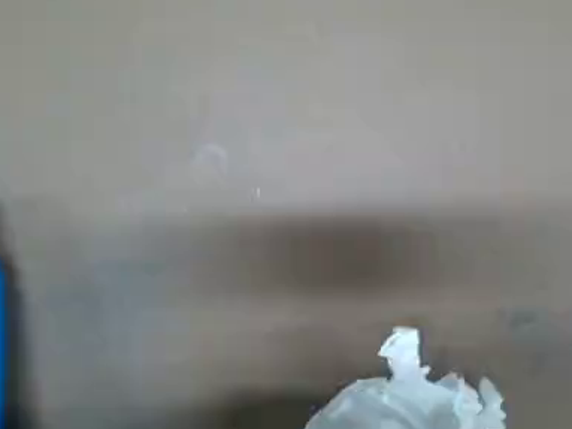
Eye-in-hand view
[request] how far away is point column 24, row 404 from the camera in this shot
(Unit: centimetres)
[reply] 22.5 centimetres
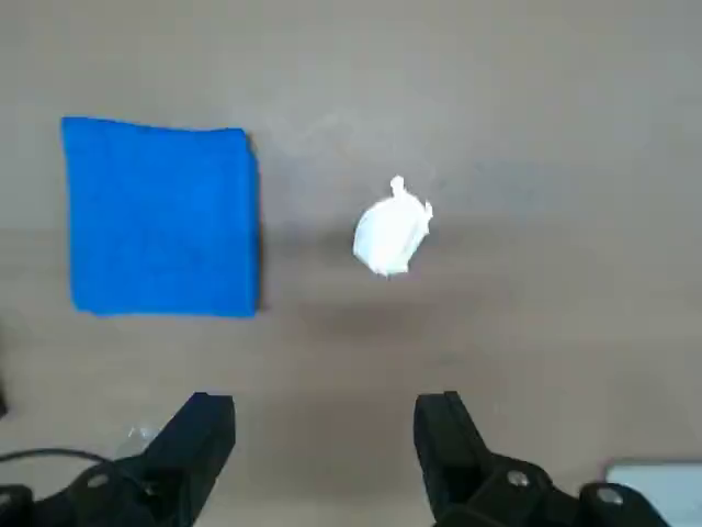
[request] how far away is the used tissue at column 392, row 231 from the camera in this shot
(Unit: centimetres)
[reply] 40.5 centimetres
